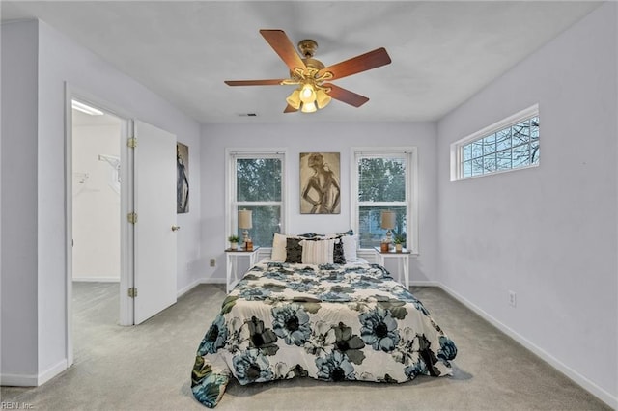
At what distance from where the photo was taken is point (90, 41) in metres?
2.37

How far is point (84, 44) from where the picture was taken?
2428 mm

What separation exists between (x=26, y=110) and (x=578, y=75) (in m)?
3.78

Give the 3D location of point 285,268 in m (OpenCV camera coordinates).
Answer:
(-0.26, 0.69, 3.35)

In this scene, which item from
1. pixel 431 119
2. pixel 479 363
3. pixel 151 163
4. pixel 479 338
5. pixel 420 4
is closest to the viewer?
pixel 420 4

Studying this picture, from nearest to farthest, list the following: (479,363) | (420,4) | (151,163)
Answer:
(420,4), (479,363), (151,163)

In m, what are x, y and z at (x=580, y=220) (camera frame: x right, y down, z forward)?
(1.84, 0.10, 2.08)

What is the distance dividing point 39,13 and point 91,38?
1.06 ft

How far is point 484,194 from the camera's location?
3334 millimetres

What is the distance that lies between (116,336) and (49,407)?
1035 mm

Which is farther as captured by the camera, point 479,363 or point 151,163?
point 151,163

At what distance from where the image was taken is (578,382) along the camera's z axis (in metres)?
2.07

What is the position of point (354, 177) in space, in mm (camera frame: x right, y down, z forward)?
(697, -433, 4668)

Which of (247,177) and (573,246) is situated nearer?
(573,246)

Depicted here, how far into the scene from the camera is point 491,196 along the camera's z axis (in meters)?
3.21

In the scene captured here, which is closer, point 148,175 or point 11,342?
point 11,342

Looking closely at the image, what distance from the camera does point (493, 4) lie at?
192 centimetres

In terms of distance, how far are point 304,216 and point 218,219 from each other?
52.3 inches

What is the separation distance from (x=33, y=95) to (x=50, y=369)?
1911 mm

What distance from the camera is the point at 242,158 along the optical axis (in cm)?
483

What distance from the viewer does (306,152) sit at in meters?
4.66

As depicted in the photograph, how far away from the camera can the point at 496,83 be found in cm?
303

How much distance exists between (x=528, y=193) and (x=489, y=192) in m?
0.62
